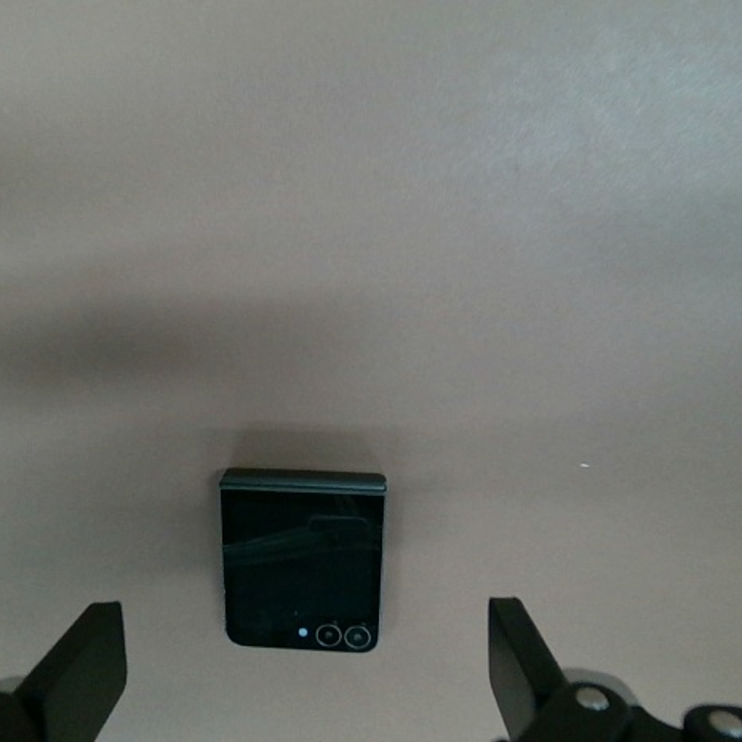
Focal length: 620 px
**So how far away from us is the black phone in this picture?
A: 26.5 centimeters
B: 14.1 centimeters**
A

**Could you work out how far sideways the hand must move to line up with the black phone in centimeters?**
0.7 centimeters left.

